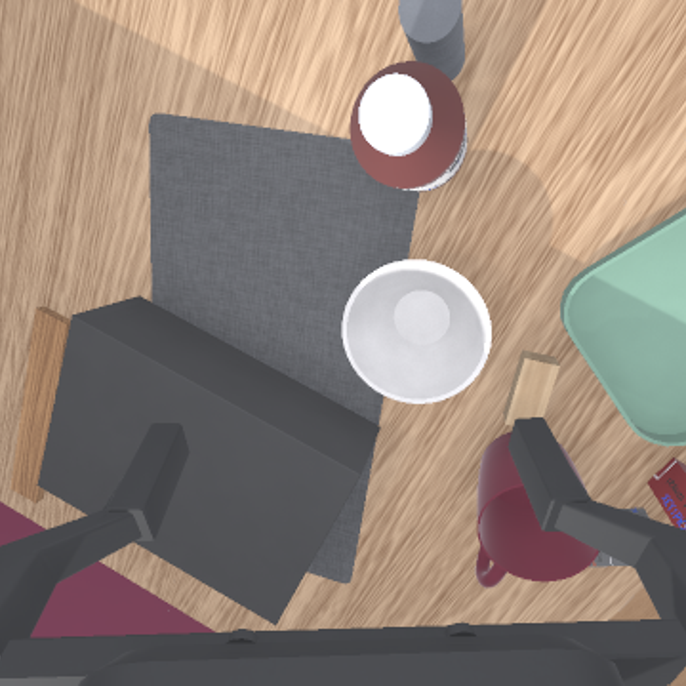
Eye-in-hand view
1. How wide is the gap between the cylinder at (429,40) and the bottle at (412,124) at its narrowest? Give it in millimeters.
8
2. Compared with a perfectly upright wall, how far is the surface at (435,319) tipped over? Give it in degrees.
90
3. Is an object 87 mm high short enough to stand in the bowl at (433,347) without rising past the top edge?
No
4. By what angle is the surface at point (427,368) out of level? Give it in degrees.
58
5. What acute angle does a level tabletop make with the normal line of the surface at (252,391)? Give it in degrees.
0
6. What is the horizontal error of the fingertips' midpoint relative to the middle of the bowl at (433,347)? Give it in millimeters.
17
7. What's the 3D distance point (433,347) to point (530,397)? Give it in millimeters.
75
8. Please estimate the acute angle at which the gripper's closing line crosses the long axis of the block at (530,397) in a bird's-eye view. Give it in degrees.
81
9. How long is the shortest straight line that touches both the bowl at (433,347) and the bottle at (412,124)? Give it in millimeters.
40
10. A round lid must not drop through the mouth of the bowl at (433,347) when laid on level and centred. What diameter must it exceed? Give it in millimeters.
88
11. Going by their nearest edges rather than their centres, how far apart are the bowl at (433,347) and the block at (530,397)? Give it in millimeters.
36
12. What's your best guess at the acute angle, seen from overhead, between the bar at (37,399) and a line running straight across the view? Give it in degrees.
67
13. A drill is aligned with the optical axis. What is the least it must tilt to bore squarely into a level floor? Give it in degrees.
24
